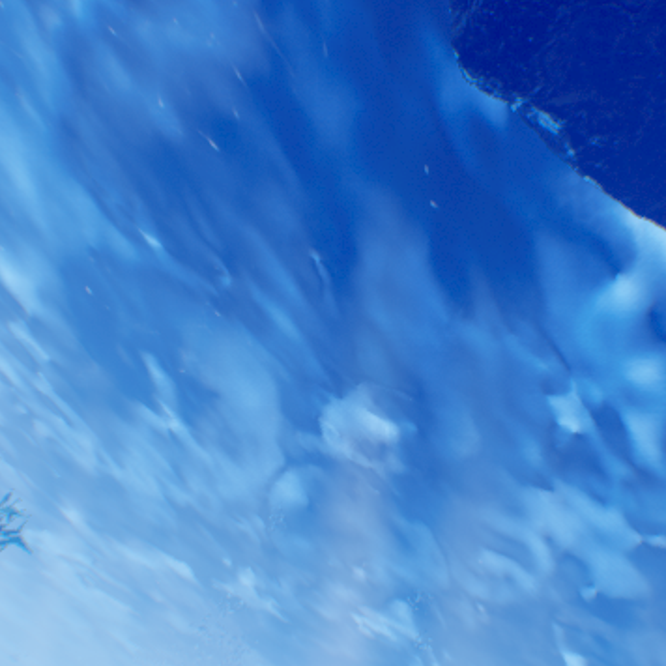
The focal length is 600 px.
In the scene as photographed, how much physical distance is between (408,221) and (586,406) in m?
4.62

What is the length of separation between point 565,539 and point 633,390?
4.75 meters

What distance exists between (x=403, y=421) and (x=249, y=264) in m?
4.61

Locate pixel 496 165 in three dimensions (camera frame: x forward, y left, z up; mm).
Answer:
(8714, -2383, 2374)

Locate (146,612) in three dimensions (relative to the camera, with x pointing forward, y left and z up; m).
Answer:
(29.28, 9.17, -13.98)

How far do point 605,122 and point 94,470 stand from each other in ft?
65.2

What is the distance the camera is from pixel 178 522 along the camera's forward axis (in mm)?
21024

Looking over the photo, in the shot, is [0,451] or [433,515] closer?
[433,515]

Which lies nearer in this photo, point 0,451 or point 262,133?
point 262,133

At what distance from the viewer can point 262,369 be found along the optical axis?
13815 mm

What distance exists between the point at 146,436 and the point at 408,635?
10.6 metres

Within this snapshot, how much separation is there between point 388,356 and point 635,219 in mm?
5180

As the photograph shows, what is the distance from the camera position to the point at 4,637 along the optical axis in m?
49.8

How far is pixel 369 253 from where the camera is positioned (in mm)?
10603

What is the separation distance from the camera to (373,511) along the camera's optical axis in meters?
15.4

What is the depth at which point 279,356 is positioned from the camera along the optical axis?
13289mm

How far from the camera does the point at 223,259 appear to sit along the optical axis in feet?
40.1

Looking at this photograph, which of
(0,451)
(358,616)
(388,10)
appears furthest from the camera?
(0,451)

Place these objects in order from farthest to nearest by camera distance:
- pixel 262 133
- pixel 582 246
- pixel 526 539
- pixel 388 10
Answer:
pixel 526 539 > pixel 262 133 > pixel 582 246 > pixel 388 10

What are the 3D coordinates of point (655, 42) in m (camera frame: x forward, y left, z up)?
(5.89, -3.16, 2.80)

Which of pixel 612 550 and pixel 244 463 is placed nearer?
pixel 612 550

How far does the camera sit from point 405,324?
1120 centimetres

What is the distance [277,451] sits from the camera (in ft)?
51.2
